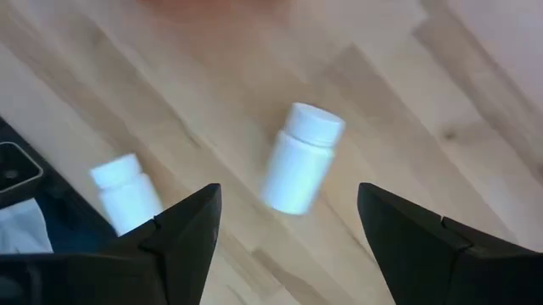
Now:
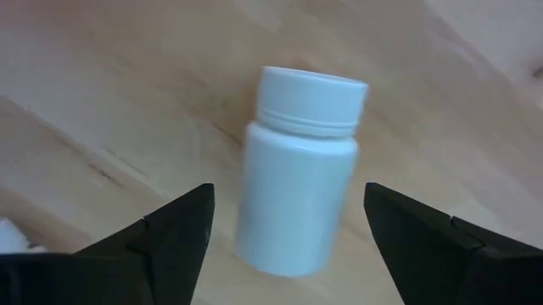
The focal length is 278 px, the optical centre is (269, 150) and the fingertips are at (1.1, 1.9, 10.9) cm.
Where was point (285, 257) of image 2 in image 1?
[286, 203]
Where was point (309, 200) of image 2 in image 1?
[303, 175]
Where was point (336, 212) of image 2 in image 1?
[316, 185]
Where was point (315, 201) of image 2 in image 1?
[306, 176]
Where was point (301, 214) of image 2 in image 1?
[298, 181]
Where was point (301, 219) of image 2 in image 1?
[297, 184]
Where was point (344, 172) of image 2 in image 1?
[323, 165]
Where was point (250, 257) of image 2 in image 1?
[268, 199]
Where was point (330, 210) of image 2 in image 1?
[313, 183]
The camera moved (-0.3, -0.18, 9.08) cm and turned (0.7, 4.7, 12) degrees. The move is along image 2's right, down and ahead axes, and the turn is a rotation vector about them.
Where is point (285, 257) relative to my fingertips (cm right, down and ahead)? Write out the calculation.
In image 1: (286, 203)
Lens distortion: small
Corrected for the turn = (286, 203) rotated by (-0.7, -4.7, -12) degrees = (274, 204)
Parallax in y = 204 - 257 = -53 px
Pixels from centre = 204 - 150 = 54 px
Depth = (focal length × move down - pixels from centre × move ahead) / parallax = (278 × (-0.18) - 54 × 9.08) / (-53) = (-50.04 - 490.32) / (-53) = -540.36 / (-53) = 10.2 cm
Right of the camera = (x - centre x) × depth / focal length = (285 - 269) × 10.2 / 278 = 0.6 cm
Down from the camera = (y - centre y) × depth / focal length = (257 - 150) × 10.2 / 278 = 3.9 cm
Offset = (right, down, depth) - fingertips = (0.6, 3.9, 10.2) - (1.1, 1.9, 10.9) = (-0.5, 2.0, -0.7) cm
If I closed now, would that point be between the fingertips? maybe
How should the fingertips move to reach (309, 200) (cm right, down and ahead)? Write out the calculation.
In image 1: (303, 175)
Lens distortion: small
Corrected for the turn = (303, 175) rotated by (-0.7, -4.7, -12) degrees = (285, 173)
Parallax in y = 173 - 200 = -27 px
Pixels from centre = 173 - 150 = 23 px
Depth = (focal length × move down - pixels from centre × move ahead) / parallax = (278 × (-0.18) - 23 × 9.08) / (-27) = (-50.04 - 208.84) / (-27) = -258.88 / (-27) = 9.6 cm
Right of the camera = (x - centre x) × depth / focal length = (309 - 269) × 9.6 / 278 = 1.4 cm
Down from the camera = (y - centre y) × depth / focal length = (200 - 150) × 9.6 / 278 = 1.7 cm
Offset = (right, down, depth) - fingertips = (1.4, 1.7, 9.6) - (1.1, 1.9, 10.9) = (0.3, -0.2, -1.3) cm
If I closed now, would that point be between the fingertips? yes
